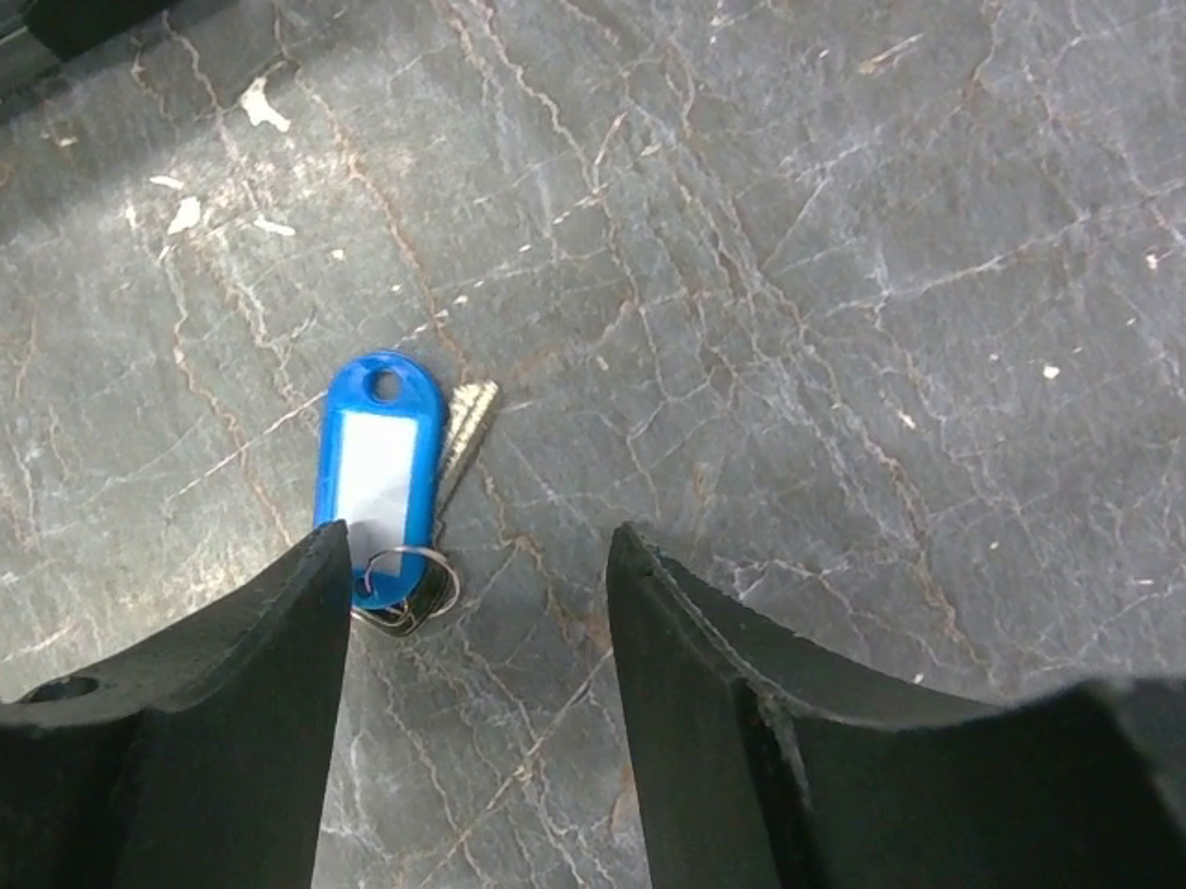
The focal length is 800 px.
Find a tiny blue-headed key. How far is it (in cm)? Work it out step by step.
Pixel: (384, 415)
Edge pixels: (363, 608), (390, 352)
Size in the image = sqrt((390 - 363)^2 + (608 - 352)^2) = 257 px
True size: about 4.8 cm
Distance = focal length * true size / size in the image = 800 * 4.8 / 257 = 14.9 cm
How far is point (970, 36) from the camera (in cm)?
14.2
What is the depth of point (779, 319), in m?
0.148
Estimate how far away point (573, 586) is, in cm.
15.5
